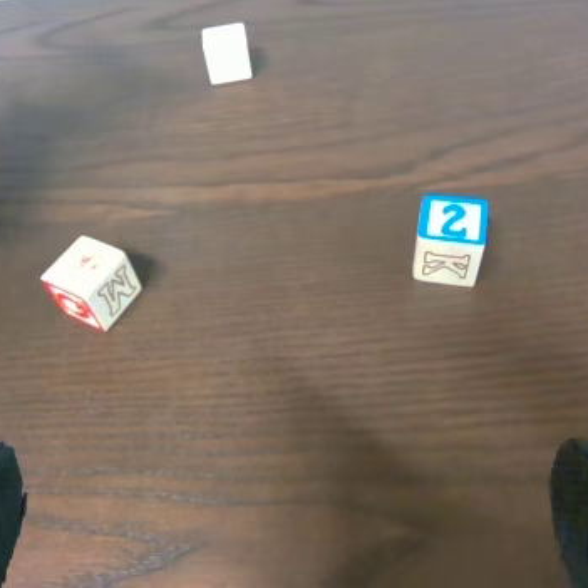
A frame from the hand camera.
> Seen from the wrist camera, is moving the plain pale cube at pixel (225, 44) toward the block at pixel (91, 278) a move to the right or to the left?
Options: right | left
left
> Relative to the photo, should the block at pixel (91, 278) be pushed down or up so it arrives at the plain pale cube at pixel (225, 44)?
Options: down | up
up
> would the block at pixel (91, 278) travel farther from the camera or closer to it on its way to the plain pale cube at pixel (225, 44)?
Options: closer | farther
farther
